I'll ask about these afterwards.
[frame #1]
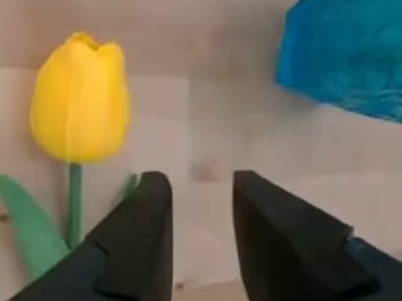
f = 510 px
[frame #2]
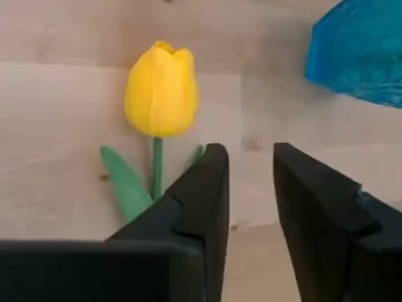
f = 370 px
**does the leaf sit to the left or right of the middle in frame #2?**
left

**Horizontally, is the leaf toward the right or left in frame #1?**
left

